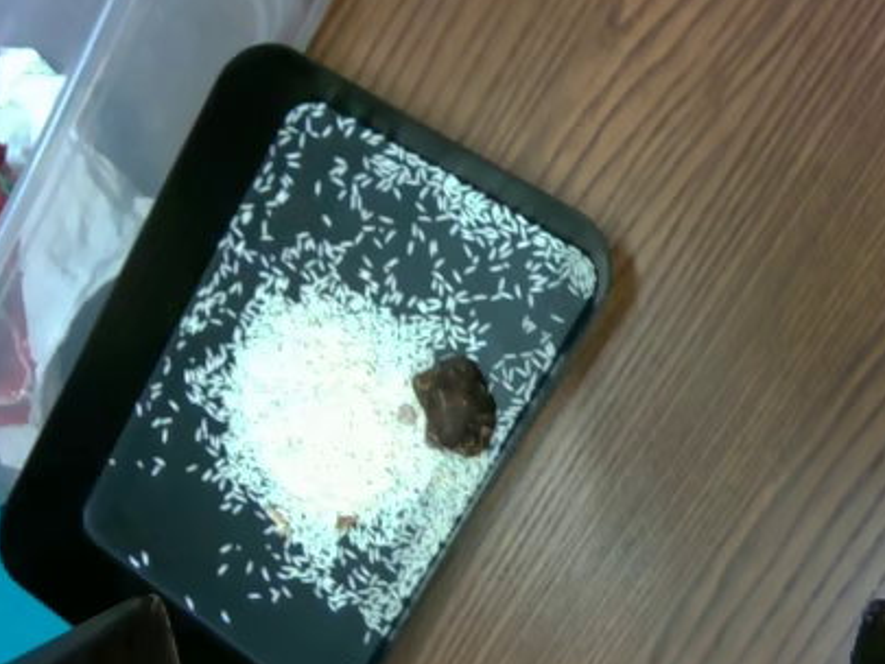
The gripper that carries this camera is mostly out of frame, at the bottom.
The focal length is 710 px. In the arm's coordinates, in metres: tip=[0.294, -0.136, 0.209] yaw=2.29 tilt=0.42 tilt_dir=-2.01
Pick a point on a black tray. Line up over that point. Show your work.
Black tray: pixel (95, 496)
Where the gripper would land: (598, 435)
Error right in the picture ≈ -0.254 m
Error up in the picture ≈ -0.040 m
Picture right, in the arm's axes = (cos(yaw), sin(yaw)) = (cos(2.29), sin(2.29)) = (-0.659, 0.752)
Picture up, in the arm's axes = (-sin(yaw), cos(yaw)) = (-0.752, -0.659)
Move = error right × picture right + error up × picture up = -0.254 × (-0.659, 0.752) + (-0.040) × (-0.752, -0.659) = (0.197, -0.165) m
Target = tip + move = (0.294, -0.136) + (0.197, -0.165) = (0.491, -0.301) m
Length of the move = √(0.197² + (-0.165)²) = 0.257 m
Lined up before moving (within 0.02 m)? 0.257 ≥ 0.02, so no
